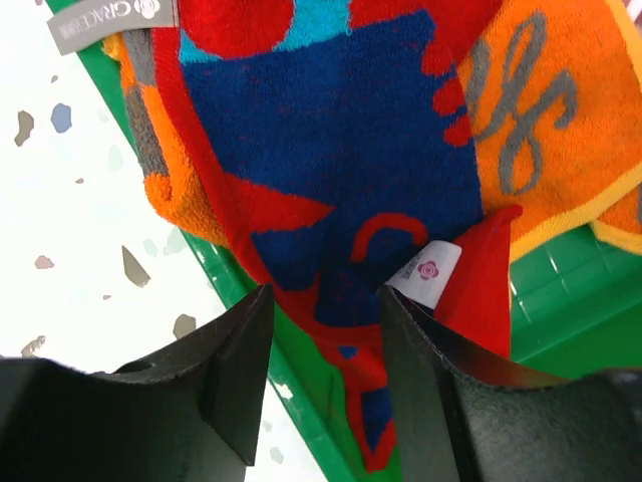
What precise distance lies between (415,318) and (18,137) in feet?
0.777

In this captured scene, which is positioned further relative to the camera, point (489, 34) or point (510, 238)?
point (510, 238)

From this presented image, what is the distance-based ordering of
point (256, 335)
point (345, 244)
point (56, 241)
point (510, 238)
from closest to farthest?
point (256, 335), point (345, 244), point (510, 238), point (56, 241)

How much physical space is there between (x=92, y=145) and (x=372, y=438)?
0.698ft

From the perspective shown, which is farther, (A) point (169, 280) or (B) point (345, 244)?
(A) point (169, 280)

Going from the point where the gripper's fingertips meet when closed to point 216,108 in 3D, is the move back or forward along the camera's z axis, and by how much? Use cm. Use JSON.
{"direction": "back", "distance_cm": 1.8}

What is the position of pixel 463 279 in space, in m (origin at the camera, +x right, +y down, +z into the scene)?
(0.059, 0.014, 0.172)

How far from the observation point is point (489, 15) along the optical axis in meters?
0.146

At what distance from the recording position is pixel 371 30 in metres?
0.123

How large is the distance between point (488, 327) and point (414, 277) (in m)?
0.048

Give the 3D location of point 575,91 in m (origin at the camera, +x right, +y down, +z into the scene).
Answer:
(0.104, -0.066, 0.165)

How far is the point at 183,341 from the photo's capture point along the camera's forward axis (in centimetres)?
9.1

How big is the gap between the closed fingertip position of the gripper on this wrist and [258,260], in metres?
0.029

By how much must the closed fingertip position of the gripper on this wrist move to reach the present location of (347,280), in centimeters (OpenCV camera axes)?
(0.9, -0.3, 2.2)

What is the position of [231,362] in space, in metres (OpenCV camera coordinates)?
(-0.021, 0.025, 0.085)

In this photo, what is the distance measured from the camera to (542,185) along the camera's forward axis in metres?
0.182

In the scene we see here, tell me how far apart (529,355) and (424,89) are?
16.5cm

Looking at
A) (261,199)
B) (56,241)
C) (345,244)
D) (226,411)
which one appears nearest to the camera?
(226,411)

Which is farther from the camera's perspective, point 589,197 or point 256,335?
point 589,197

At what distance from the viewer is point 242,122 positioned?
0.134 m

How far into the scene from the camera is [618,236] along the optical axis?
19.8 centimetres

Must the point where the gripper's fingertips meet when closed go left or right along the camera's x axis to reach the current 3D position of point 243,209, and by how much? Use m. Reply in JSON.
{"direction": "left", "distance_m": 0.030}

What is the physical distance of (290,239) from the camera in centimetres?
15.2

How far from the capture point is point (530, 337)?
0.221 metres

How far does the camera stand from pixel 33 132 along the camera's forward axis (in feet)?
0.704

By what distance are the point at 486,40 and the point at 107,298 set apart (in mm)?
229
